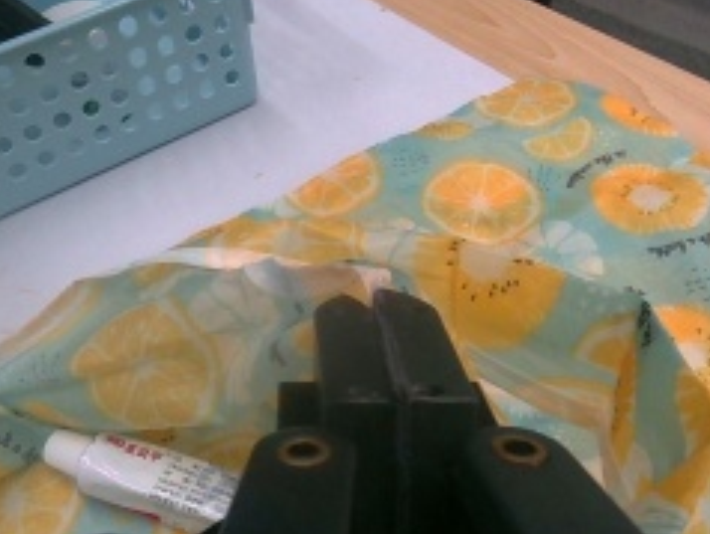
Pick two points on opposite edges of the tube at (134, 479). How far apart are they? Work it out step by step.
Actual size ≈ 2.2 cm
Endpoints: (125, 508), (147, 443)
Size in pixels = sqrt((147 - 125)^2 + (508 - 443)^2) = 69 px
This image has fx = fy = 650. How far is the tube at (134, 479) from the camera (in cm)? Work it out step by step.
Depth = focal length * actual size / size in pixels = 650 * 2.2 / 69 = 20.7 cm
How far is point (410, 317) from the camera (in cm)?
11.6
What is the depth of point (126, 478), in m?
0.208
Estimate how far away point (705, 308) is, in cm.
23.8
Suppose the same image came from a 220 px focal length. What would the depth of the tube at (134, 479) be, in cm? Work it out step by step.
Depth = focal length * actual size / size in pixels = 220 * 2.2 / 69 = 7.0 cm
